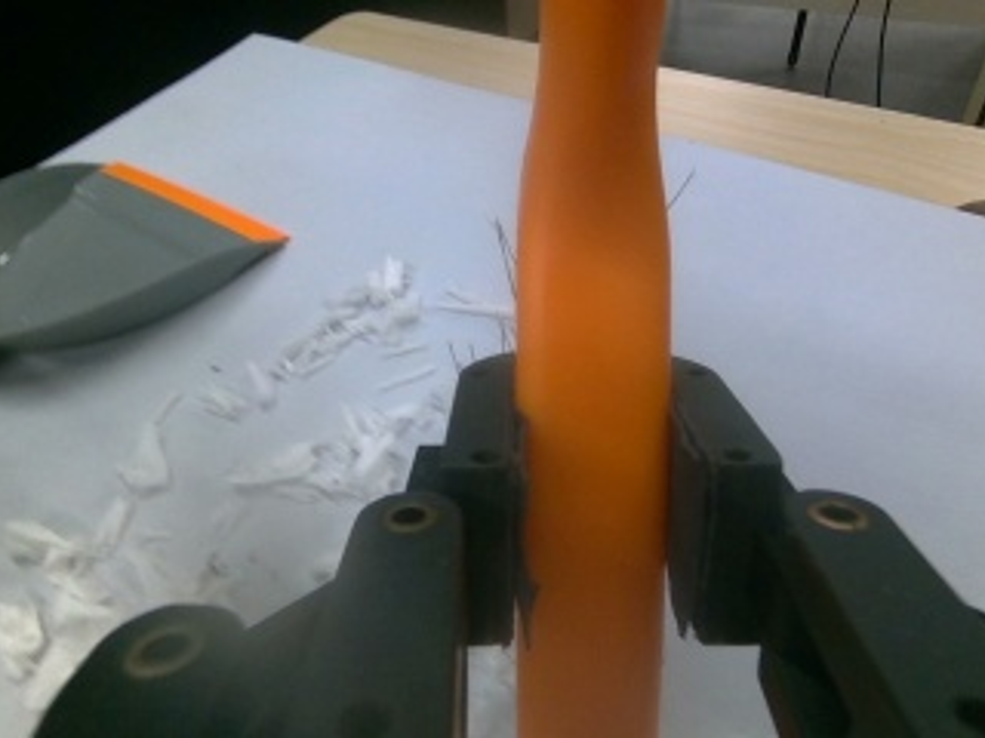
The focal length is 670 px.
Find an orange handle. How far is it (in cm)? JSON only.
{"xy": [592, 219], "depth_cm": 8.6}
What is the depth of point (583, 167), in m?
0.086
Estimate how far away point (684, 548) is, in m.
0.082
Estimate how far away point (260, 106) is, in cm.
46.4
